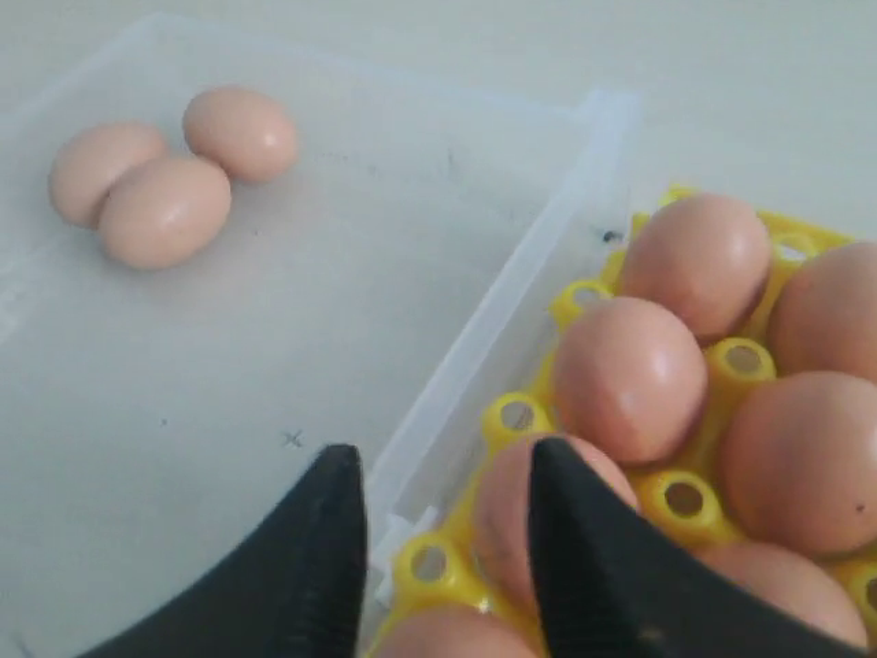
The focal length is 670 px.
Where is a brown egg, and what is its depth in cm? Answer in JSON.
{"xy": [628, 362], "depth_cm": 17.5}
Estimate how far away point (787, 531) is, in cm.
16.2
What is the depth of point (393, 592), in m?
0.16
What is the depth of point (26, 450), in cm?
25.4
